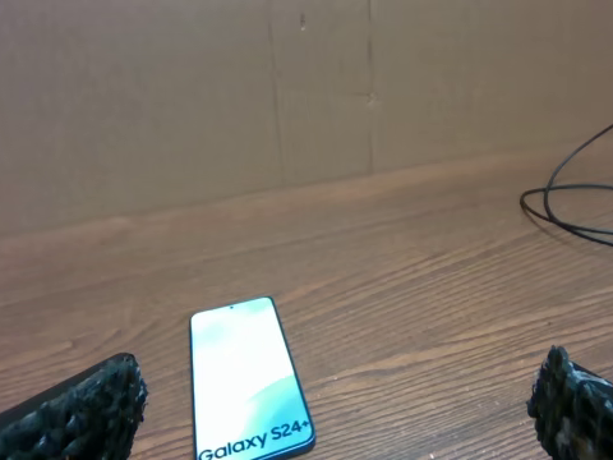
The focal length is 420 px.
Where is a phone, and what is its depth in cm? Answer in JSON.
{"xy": [253, 426], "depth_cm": 26.7}
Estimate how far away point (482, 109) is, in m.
0.691
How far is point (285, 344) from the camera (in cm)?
33.1
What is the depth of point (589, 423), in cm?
7.9
